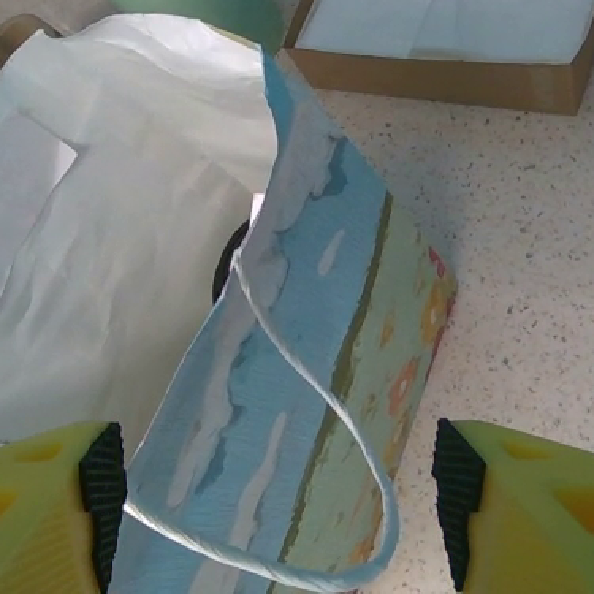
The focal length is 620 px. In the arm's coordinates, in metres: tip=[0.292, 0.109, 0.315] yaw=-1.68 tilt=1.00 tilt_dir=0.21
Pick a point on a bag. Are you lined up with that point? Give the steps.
Bag: at (46, 304)
Going straight down, the gripper lands at: (520, 505)
Gap right in the picture ≈ -0.174 m
Gap up in the picture ≈ 0.085 m
Picture right, in the arm's axes = (cos(yaw), sin(yaw)) = (cos(-1.68), sin(-1.68)) = (-0.109, -0.994)
Picture up, in the arm's axes = (-sin(yaw), cos(yaw)) = (0.994, -0.109)
Move = gap right × picture right + gap up × picture up = -0.174 × (-0.109, -0.994) + 0.085 × (0.994, -0.109) = (0.103, 0.164) m
New position = tip + move = (0.292, 0.109) + (0.103, 0.164) = (0.395, 0.273) m
Distance to move = √(0.103² + 0.164²) = 0.194 m
Lined up (within 0.02 m)? 0.194 ≥ 0.02, so no
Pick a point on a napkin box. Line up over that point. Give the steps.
Napkin box: at (545, 87)
Going straight down, the gripper lands at: (520, 505)
Gap right in the picture ≈ 0.061 m
Gap up in the picture ≈ 0.237 m
Picture right, in the arm's axes = (cos(yaw), sin(yaw)) = (cos(-1.68), sin(-1.68)) = (-0.109, -0.994)
Picture up, in the arm's axes = (-sin(yaw), cos(yaw)) = (0.994, -0.109)
Move = gap right × picture right + gap up × picture up = 0.061 × (-0.109, -0.994) + 0.237 × (0.994, -0.109) = (0.229, -0.086) m
New position = tip + move = (0.292, 0.109) + (0.229, -0.086) = (0.521, 0.023) m
Distance to move = √(0.229² + (-0.086)²) = 0.245 m
Already lined up (within 0.02 m)? 0.245 ≥ 0.02, so no
